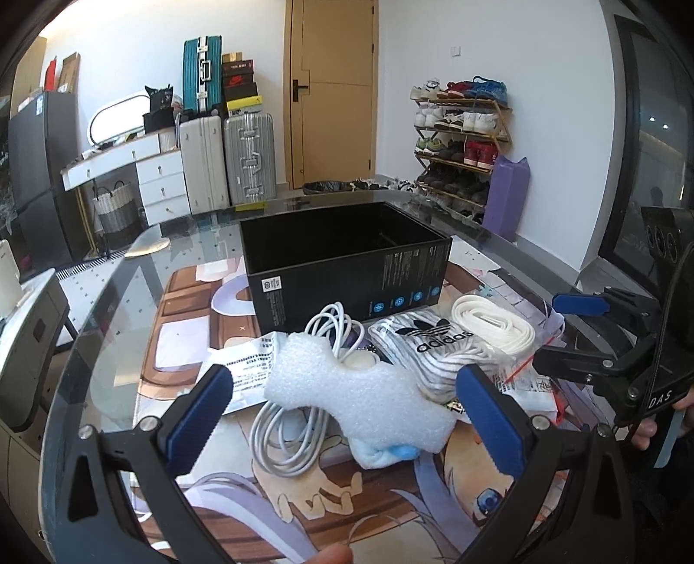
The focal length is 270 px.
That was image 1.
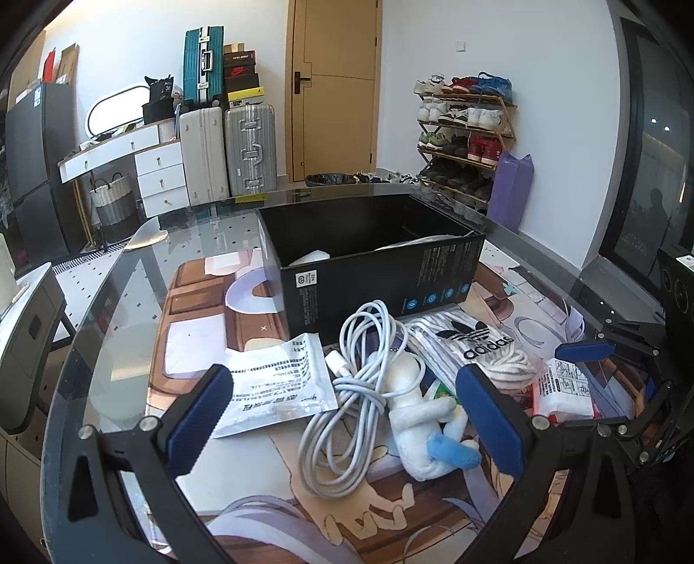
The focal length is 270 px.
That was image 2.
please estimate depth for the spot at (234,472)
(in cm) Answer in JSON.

{"value_cm": 11.5}

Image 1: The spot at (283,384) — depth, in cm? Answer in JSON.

{"value_cm": 11.9}

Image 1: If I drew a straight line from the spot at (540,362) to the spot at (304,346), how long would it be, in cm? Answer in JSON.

{"value_cm": 13.8}

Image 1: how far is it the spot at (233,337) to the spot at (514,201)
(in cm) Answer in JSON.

{"value_cm": 156.9}

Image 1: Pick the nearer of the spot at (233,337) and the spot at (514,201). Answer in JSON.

{"value": "spot at (233,337)"}

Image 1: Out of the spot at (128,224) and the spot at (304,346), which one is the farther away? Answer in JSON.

{"value": "spot at (128,224)"}

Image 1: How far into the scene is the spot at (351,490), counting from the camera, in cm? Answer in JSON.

{"value_cm": 12.1}

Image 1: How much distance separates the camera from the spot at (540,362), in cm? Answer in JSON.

{"value_cm": 12.4}

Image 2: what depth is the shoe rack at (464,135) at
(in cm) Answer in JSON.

{"value_cm": 144.5}

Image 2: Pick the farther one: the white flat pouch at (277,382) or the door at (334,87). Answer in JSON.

{"value": "door"}

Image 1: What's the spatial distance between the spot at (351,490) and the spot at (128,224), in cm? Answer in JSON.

{"value_cm": 214.6}

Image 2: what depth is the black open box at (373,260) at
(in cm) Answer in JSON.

{"value_cm": 17.4}

